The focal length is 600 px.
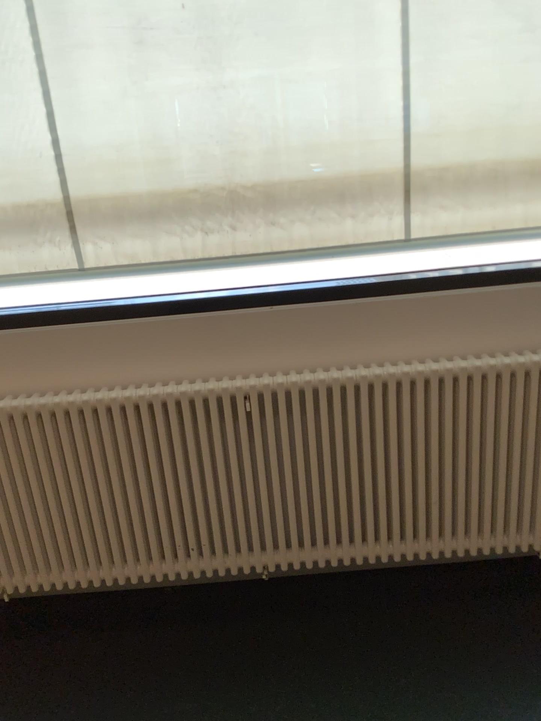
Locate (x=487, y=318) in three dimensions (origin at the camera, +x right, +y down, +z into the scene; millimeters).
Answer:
(719, -113, 1964)

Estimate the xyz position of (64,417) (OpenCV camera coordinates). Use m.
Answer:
(-0.68, 0.21, 1.98)

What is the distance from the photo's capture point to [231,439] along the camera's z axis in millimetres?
2020

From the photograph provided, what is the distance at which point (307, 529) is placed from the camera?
2.13 metres

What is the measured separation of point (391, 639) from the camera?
1.96m

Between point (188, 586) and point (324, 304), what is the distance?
3.90ft

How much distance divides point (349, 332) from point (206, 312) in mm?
485

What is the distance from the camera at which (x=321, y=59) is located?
6.46 feet

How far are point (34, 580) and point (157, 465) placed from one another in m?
0.67

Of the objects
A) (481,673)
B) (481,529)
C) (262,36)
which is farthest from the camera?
(481,529)

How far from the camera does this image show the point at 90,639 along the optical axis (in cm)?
206

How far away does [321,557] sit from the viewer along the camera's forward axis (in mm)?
2143

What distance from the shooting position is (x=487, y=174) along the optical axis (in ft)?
14.4

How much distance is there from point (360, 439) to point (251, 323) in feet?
1.76

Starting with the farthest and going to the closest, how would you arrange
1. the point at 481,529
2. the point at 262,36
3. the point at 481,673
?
the point at 481,529
the point at 262,36
the point at 481,673

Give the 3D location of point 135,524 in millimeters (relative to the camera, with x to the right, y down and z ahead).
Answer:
(-476, 609, 2119)

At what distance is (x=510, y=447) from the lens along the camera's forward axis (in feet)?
6.57

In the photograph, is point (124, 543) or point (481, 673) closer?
point (481, 673)

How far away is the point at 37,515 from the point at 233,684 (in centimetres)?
88

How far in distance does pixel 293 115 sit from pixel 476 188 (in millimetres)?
2870

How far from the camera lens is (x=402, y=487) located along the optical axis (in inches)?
81.0

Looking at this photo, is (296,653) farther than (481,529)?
No
